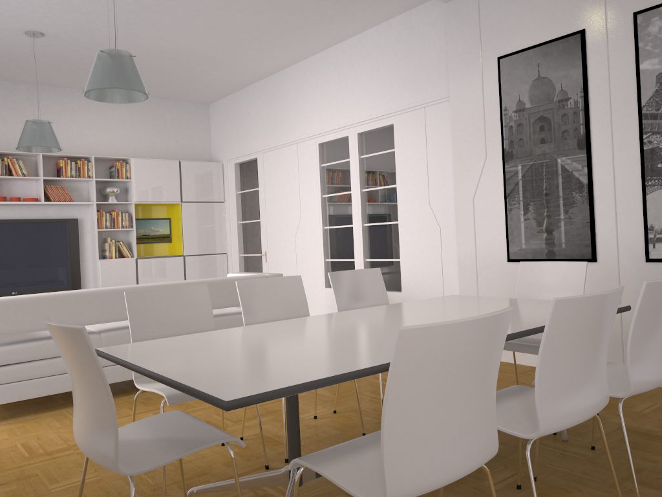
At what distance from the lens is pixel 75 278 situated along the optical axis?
805cm

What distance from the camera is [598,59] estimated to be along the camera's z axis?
430cm

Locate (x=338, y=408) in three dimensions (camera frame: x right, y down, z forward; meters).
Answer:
(0.05, 1.17, 3.89)

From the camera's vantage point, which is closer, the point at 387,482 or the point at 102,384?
the point at 387,482

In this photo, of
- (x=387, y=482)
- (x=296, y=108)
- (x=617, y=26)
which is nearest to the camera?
(x=387, y=482)

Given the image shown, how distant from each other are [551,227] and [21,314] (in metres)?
4.05

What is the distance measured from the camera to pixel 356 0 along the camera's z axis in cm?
568

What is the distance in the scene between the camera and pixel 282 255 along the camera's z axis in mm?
8044

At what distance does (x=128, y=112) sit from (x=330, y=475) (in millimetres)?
8183

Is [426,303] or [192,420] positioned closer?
[192,420]

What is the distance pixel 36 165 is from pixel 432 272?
5619 millimetres

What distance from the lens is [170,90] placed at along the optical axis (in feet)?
28.4

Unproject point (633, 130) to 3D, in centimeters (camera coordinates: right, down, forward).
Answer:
(217, -76, 412)

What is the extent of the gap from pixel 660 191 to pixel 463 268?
183 cm

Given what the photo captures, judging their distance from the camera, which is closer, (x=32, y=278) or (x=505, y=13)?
(x=505, y=13)

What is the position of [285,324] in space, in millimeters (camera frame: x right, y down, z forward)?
(-235, 453, 2954)

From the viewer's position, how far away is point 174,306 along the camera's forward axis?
317cm

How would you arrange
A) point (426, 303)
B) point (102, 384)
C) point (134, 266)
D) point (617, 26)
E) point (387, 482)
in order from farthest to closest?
point (134, 266), point (617, 26), point (426, 303), point (102, 384), point (387, 482)

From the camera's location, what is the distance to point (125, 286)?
452 centimetres

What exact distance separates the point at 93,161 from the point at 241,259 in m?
2.58

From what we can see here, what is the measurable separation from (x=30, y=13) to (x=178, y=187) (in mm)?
3550

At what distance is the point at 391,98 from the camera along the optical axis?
246 inches

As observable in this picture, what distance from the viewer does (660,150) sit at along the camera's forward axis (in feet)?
13.0
